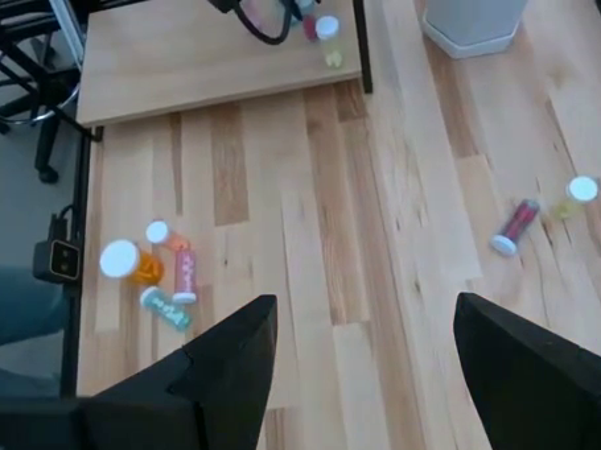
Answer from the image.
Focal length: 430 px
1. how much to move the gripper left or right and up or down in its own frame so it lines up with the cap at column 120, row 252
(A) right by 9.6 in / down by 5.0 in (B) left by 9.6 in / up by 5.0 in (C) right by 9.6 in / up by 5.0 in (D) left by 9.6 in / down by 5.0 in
(D)
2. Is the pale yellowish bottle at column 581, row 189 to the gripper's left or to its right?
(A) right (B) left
(A)
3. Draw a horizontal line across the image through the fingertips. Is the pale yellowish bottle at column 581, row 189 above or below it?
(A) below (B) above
(B)
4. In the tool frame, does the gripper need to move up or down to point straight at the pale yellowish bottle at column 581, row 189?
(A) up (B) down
(B)
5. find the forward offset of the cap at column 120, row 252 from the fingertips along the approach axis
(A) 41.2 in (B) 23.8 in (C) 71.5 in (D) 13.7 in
(D)
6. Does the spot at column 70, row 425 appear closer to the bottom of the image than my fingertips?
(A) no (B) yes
(B)
